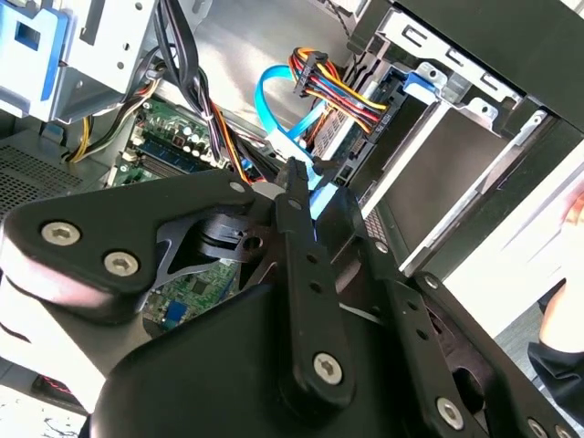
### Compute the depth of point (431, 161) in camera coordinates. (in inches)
Around 12.0 inches.

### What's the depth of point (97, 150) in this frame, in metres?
Around 0.352 metres.

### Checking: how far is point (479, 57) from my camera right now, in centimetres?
Around 16.8 centimetres.

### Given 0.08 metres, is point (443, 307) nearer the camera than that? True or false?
False.

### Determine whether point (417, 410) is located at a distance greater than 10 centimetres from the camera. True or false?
False.

